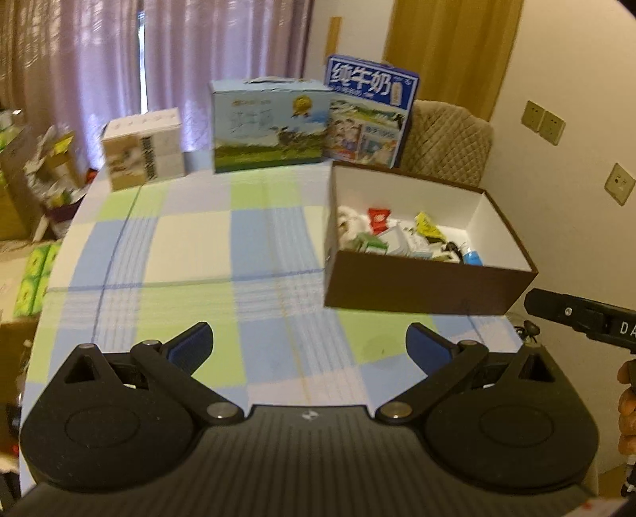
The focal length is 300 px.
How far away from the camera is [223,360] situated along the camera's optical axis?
35.3cm

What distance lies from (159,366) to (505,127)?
117.1 centimetres

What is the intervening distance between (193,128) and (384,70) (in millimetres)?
1201

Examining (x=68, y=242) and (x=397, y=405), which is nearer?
(x=397, y=405)

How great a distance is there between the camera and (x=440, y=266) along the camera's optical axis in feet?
1.203

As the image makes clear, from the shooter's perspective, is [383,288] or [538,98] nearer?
[383,288]

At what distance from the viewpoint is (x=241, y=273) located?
1.515 ft

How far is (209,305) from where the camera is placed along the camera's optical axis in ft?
1.344

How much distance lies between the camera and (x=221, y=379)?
0.333 meters

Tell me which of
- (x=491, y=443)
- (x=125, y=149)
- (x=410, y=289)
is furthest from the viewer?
(x=125, y=149)

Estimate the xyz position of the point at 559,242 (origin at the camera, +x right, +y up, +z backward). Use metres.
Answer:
(0.788, 0.035, -0.692)

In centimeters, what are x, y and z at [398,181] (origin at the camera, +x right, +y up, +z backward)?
(17.2, 14.1, -55.5)

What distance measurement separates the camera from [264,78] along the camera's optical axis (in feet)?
2.058

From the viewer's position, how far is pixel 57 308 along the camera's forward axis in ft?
1.126

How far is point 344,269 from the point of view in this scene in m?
0.378

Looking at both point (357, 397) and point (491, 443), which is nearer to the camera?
point (491, 443)

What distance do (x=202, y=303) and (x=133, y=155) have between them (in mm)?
383

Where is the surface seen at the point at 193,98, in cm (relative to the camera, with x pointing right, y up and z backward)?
(-61.7, 81.8, -132.2)

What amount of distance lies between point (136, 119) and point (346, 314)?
62.1cm

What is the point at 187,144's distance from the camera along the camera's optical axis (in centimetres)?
148.5

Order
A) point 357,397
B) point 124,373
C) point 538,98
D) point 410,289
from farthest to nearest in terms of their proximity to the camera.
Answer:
point 538,98 > point 410,289 > point 357,397 > point 124,373

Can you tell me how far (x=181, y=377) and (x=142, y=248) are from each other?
0.476 m

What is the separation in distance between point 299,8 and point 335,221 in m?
1.348
